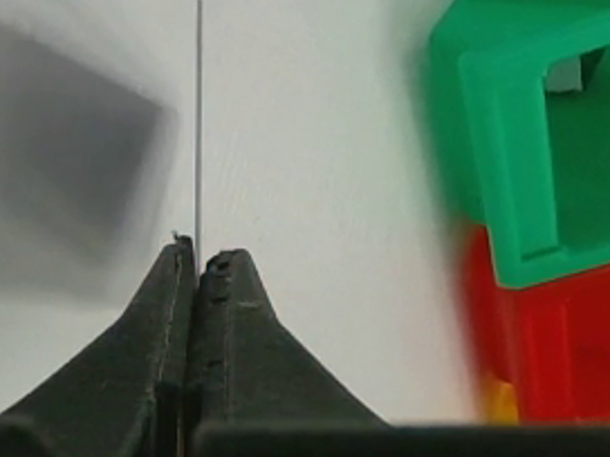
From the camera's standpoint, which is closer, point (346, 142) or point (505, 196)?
point (346, 142)

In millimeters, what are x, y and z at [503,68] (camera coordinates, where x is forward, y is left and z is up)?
(304, -68, 56)

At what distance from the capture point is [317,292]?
0.985ft

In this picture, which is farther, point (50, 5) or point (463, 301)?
point (463, 301)

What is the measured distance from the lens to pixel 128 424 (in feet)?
0.251

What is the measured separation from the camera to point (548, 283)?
379mm

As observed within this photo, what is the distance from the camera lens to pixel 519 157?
0.333 m

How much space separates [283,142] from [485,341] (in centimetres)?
22.6

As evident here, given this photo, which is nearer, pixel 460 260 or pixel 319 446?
pixel 319 446

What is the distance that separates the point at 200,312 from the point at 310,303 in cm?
18.9

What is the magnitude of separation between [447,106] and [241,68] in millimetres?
131

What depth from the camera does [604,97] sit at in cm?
43.7

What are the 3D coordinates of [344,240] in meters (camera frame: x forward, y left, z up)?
(0.310, -0.013, -0.004)

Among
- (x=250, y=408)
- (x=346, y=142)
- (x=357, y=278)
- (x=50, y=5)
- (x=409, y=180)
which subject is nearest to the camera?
(x=250, y=408)

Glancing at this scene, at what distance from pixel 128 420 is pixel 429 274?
1.017ft

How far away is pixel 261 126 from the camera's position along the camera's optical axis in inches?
9.95

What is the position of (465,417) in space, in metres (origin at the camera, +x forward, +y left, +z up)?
(0.456, -0.080, -0.095)

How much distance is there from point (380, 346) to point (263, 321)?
0.251 meters

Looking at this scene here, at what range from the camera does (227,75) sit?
234 millimetres

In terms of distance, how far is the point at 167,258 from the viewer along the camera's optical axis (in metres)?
0.137

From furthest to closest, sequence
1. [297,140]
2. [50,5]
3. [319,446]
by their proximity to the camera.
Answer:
1. [297,140]
2. [50,5]
3. [319,446]

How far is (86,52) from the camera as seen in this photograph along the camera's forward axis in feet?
0.622

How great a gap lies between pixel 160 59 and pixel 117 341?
12.3 centimetres
